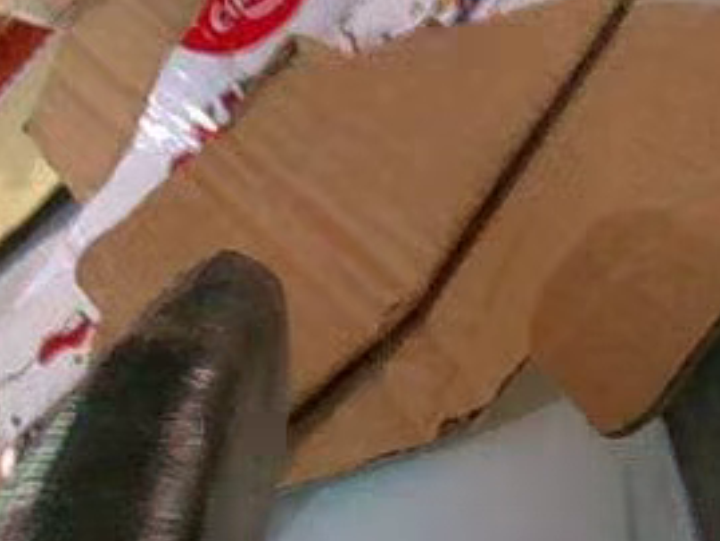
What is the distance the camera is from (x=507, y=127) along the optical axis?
12.3 centimetres

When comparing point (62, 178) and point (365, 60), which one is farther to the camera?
point (62, 178)

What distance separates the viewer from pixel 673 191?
10.3 cm

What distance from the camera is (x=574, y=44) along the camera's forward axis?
0.125 meters

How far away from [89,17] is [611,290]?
0.162m

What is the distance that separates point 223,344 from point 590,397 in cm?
3.6

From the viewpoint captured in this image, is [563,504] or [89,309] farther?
[89,309]

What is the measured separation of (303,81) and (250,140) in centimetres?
1.5

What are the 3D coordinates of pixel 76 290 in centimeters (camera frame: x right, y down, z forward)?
(-5.0, 0.3, 19.6)

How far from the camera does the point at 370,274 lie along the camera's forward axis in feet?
0.450

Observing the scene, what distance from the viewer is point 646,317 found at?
0.097 m

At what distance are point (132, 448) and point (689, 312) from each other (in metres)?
0.049

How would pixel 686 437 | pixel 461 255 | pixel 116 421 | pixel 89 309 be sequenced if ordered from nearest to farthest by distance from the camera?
pixel 116 421 < pixel 686 437 < pixel 461 255 < pixel 89 309

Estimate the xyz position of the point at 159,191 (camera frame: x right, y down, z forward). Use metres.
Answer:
(-0.035, -0.014, 0.191)

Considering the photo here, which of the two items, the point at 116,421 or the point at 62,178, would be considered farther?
the point at 62,178

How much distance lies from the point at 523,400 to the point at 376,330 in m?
0.027

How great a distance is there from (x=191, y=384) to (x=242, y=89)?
0.376 ft

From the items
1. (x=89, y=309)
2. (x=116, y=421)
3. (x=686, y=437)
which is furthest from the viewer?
(x=89, y=309)

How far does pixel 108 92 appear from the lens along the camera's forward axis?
0.710 ft

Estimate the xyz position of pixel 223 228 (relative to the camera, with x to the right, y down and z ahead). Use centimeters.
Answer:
(-2.1, -0.7, 17.3)

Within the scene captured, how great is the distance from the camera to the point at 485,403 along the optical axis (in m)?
0.120

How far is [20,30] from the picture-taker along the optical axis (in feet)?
0.827

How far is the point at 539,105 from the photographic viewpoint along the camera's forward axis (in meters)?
0.121
